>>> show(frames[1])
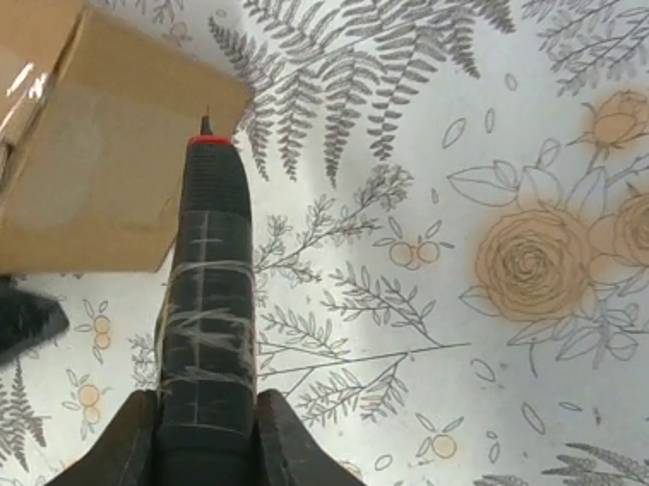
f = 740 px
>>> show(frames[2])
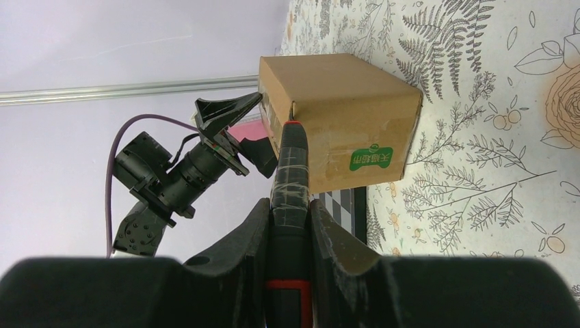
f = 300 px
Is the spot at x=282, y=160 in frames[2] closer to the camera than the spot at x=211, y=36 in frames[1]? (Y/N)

Y

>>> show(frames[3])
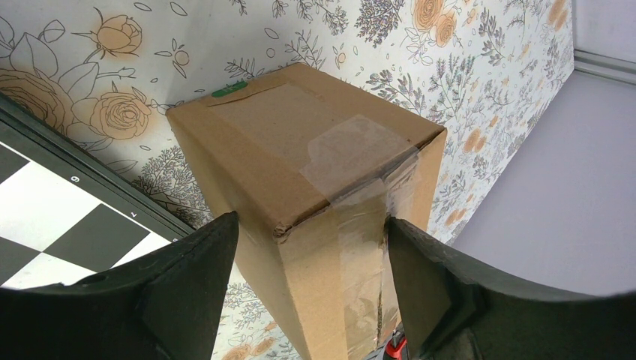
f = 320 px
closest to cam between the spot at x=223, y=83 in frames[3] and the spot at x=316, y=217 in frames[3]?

The spot at x=316, y=217 in frames[3]

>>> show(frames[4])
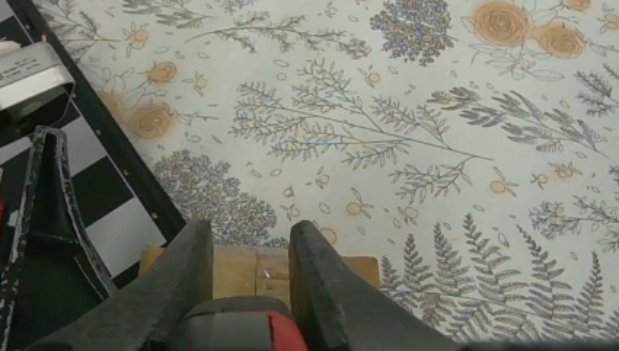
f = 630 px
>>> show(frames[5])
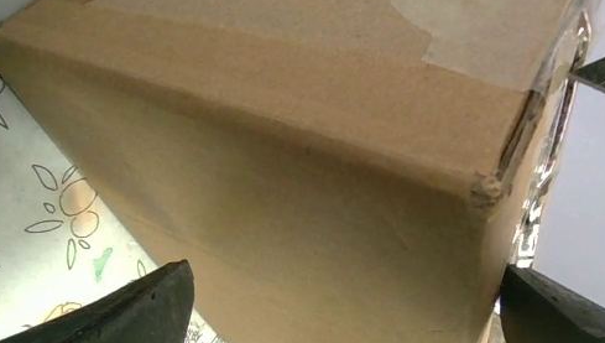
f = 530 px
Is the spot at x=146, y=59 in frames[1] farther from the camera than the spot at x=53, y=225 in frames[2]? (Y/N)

N

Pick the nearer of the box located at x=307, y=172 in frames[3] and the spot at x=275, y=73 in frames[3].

The box located at x=307, y=172 in frames[3]

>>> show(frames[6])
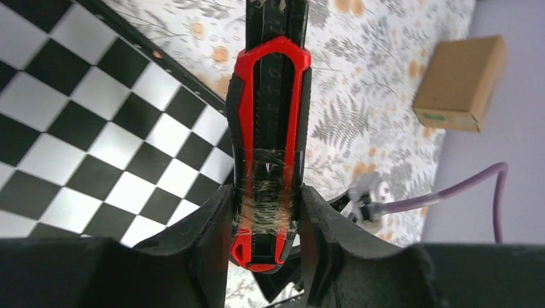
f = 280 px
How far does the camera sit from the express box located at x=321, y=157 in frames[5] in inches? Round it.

3 in

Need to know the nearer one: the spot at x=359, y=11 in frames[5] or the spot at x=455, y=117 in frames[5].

The spot at x=455, y=117 in frames[5]

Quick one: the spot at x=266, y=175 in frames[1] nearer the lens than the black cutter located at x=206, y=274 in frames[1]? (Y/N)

N

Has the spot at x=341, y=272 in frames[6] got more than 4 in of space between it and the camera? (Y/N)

N

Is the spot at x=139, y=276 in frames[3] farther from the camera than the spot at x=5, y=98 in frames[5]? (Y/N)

N

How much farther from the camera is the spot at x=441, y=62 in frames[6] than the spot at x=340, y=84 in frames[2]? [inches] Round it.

14 in

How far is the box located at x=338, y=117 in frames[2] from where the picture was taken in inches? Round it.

10 in

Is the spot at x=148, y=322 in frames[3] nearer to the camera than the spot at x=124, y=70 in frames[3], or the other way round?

The spot at x=148, y=322 in frames[3]

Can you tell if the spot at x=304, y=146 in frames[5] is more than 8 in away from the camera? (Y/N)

N

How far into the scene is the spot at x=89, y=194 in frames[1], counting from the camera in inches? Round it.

10 in

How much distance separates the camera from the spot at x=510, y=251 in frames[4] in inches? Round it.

15 in

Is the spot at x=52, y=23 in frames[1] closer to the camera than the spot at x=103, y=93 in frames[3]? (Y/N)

N

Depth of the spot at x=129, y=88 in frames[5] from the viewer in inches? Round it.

4 in

